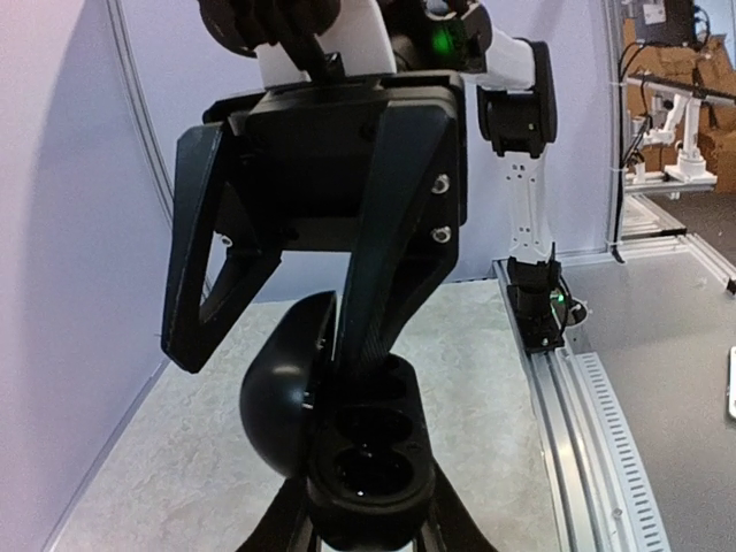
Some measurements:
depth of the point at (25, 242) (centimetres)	47.9
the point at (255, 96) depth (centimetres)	13.7
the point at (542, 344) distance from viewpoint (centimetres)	58.7
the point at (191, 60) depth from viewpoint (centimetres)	71.1
